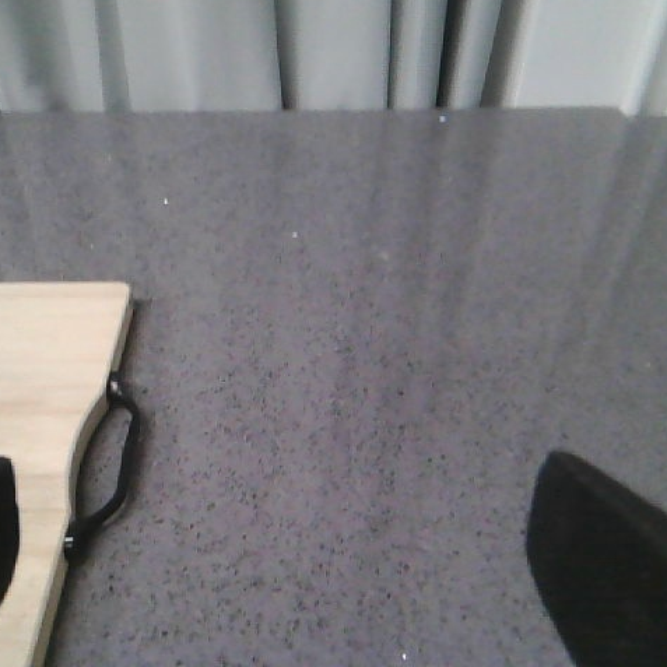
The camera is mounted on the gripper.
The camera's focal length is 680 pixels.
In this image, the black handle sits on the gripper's left.
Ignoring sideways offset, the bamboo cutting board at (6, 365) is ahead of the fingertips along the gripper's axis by 25.5 centimetres.
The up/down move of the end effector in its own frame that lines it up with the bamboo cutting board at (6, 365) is 9.0 centimetres down.
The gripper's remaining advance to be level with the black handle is 15.9 centimetres.
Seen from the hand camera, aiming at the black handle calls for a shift down.
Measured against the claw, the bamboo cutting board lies left.
